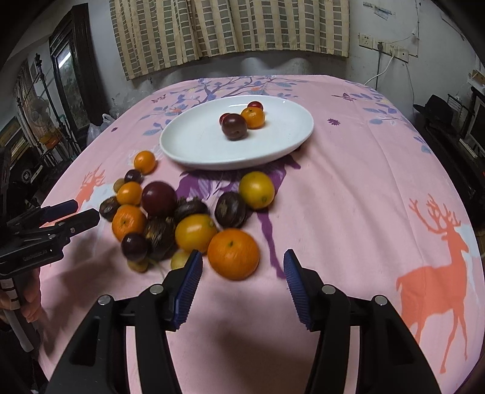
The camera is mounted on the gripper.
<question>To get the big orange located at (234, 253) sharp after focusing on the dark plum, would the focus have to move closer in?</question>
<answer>yes</answer>
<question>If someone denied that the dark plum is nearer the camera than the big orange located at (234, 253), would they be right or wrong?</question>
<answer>right</answer>
